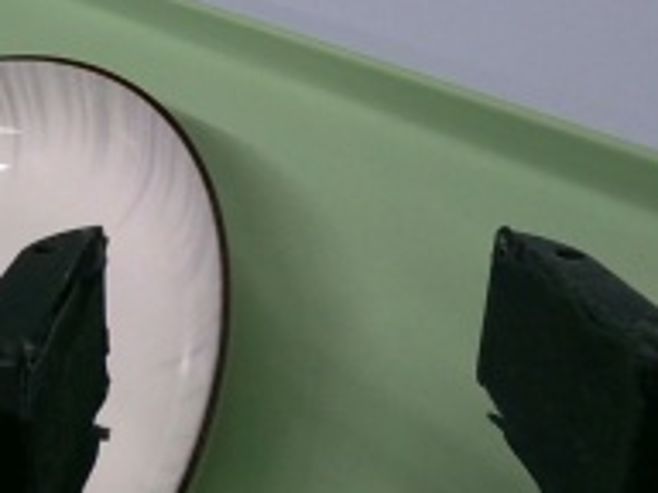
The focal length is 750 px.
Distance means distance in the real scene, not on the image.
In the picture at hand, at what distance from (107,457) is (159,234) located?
5.4 cm

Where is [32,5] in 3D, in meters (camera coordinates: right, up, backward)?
(-0.111, 0.091, -0.264)

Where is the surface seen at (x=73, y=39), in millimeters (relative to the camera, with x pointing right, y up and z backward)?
(-89, 72, -248)

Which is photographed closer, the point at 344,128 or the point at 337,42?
the point at 344,128

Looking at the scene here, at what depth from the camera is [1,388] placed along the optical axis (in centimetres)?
6.6

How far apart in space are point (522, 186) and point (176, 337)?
0.087m

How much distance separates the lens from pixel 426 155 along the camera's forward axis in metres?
0.190

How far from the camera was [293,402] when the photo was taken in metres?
0.167

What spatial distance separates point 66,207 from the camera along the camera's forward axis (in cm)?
20.2

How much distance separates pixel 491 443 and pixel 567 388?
71 millimetres

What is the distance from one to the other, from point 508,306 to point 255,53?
0.142 m

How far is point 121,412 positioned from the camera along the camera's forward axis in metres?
0.171

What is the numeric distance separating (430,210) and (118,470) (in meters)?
0.094

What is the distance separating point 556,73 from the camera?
19.7cm

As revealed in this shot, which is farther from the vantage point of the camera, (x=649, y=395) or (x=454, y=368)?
(x=454, y=368)

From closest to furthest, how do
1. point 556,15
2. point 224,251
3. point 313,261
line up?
point 224,251
point 313,261
point 556,15

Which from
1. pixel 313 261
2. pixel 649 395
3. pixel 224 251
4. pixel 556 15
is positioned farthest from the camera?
pixel 556 15

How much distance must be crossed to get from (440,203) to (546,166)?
0.99 inches

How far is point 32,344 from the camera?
7.0cm

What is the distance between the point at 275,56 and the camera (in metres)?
0.214

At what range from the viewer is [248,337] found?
0.177 metres

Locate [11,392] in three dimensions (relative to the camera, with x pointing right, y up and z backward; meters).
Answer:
(-0.029, -0.014, -0.066)
